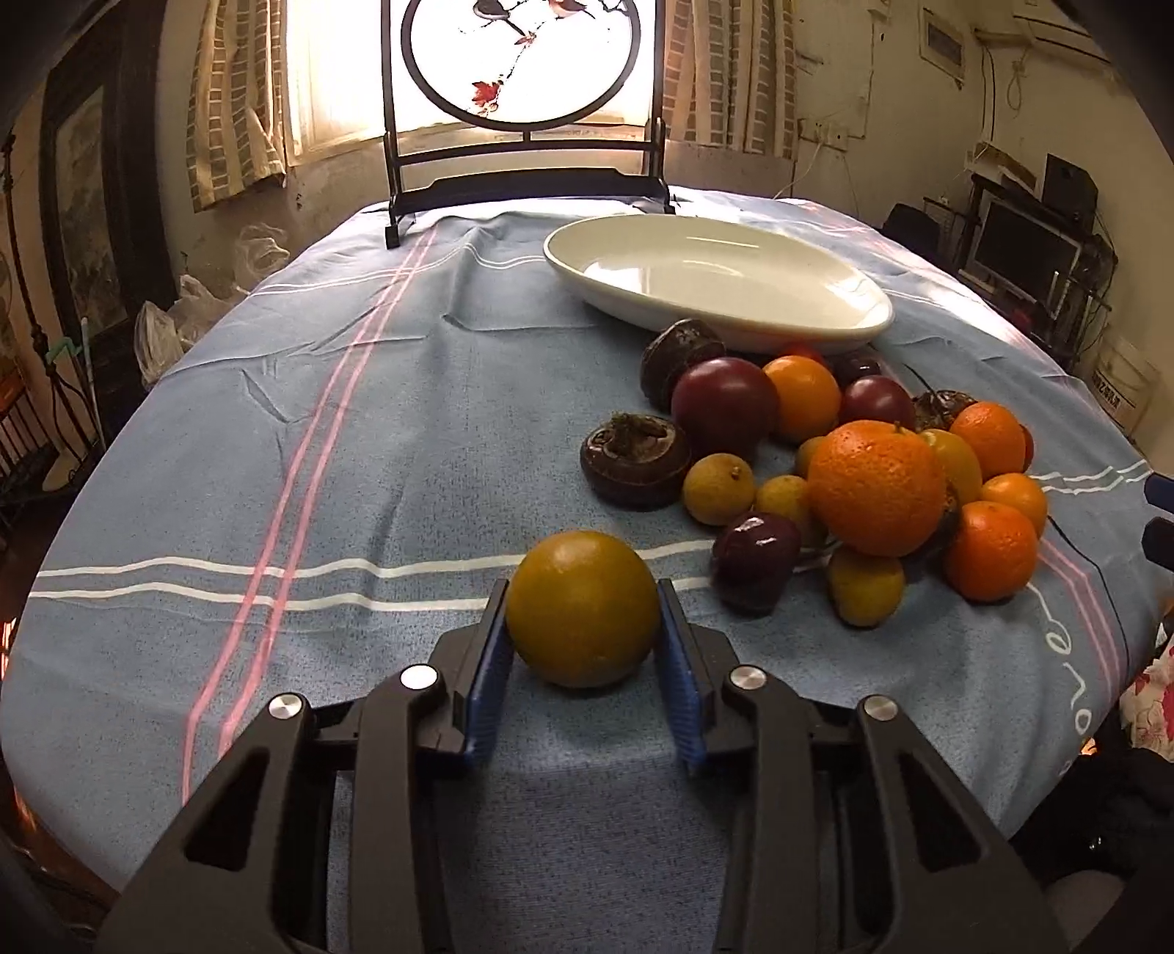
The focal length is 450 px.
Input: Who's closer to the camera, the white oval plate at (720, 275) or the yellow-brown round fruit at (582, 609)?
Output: The yellow-brown round fruit.
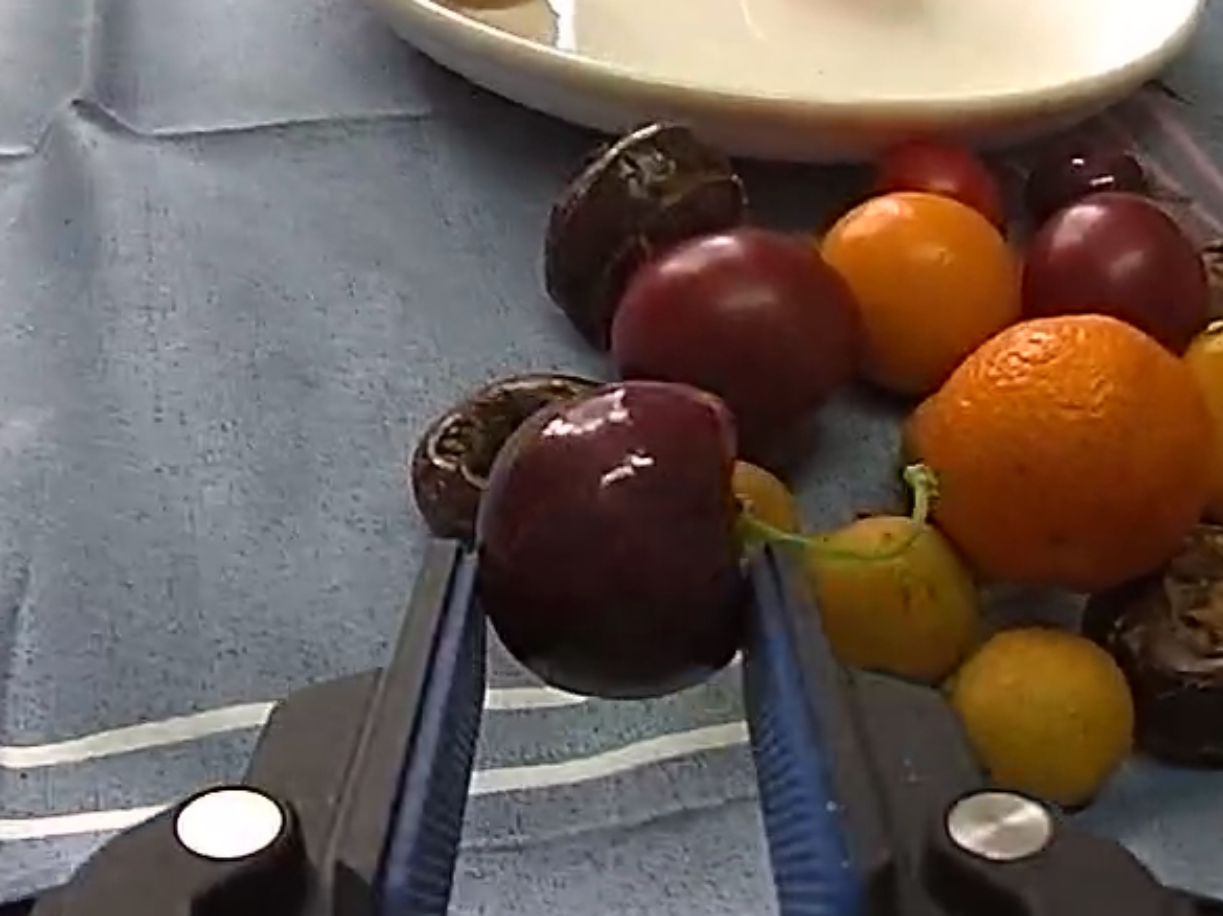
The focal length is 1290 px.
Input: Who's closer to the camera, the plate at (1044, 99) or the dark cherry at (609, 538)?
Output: The dark cherry.
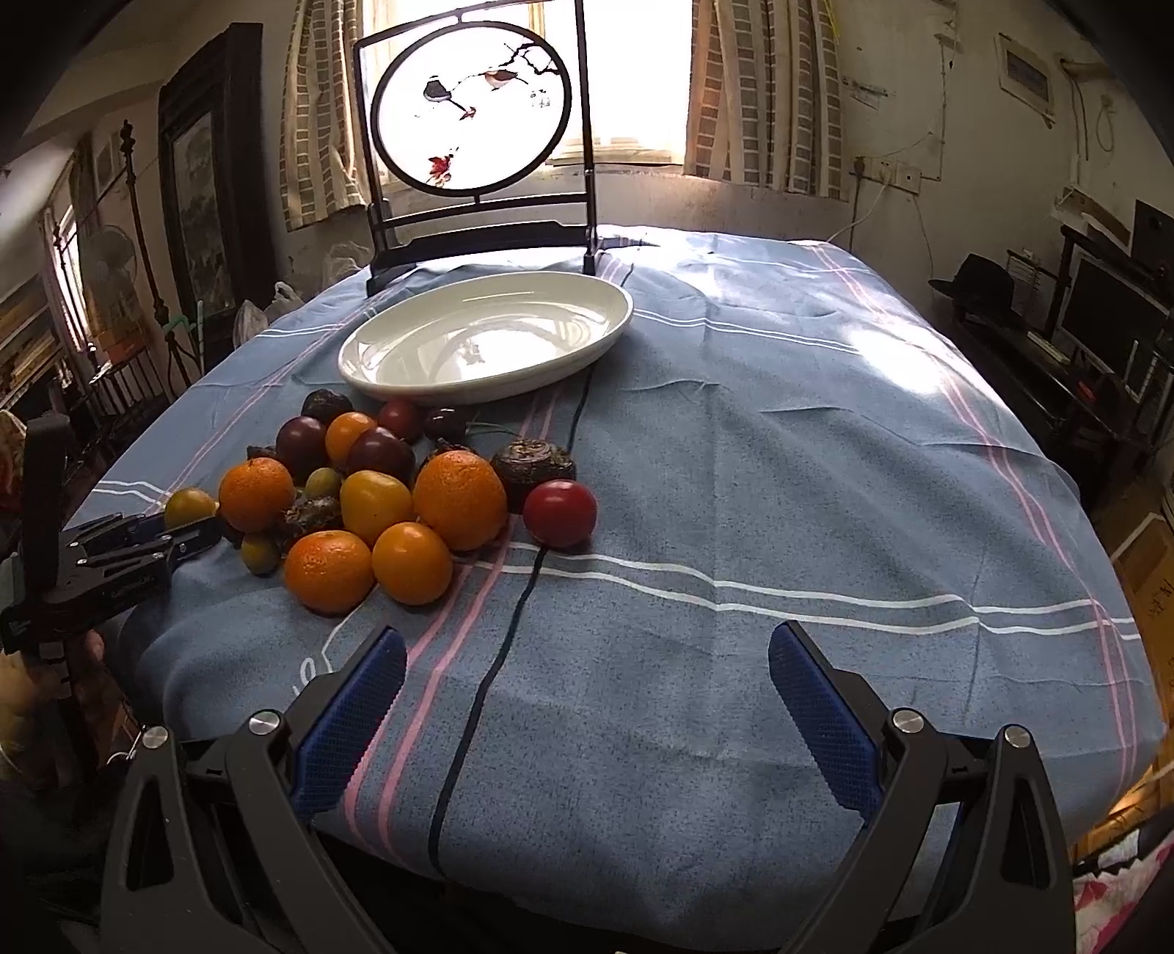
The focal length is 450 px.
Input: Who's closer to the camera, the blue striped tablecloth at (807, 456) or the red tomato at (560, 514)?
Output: The red tomato.
